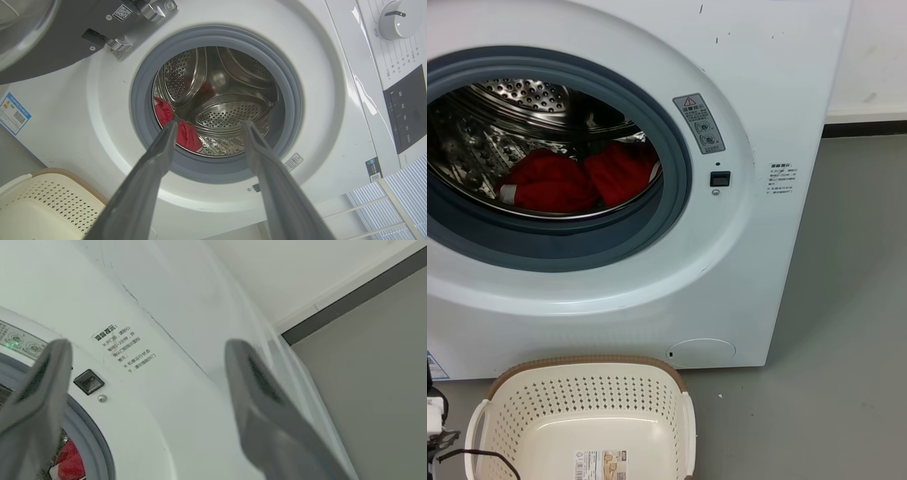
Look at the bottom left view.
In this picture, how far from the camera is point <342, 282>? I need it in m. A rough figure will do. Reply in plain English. From the lens, point <342, 282> is about 0.99 metres away.
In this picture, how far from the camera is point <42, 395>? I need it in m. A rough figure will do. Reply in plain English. From the lens, point <42, 395> is about 0.08 metres away.
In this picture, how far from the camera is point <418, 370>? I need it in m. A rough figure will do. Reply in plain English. From the lens, point <418, 370> is about 0.80 metres away.
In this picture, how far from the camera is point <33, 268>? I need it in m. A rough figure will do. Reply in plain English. From the lens, point <33, 268> is about 0.28 metres away.
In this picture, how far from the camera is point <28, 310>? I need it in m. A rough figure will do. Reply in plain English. From the lens, point <28, 310> is about 0.30 metres away.
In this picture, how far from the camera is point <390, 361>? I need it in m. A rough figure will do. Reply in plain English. From the lens, point <390, 361> is about 0.86 metres away.
